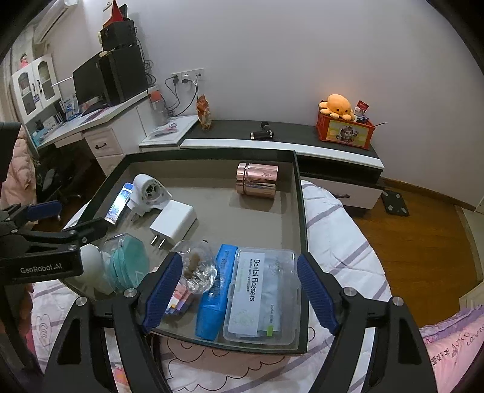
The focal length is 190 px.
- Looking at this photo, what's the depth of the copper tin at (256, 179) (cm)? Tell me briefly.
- It's roughly 22.9 centimetres from the lens.
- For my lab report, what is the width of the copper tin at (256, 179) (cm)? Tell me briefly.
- Close to 5.0 centimetres.
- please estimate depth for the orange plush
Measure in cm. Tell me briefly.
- I'd estimate 78.5 centimetres.
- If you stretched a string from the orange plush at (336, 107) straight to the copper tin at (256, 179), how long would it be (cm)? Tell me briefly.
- Looks like 89.6 centimetres.
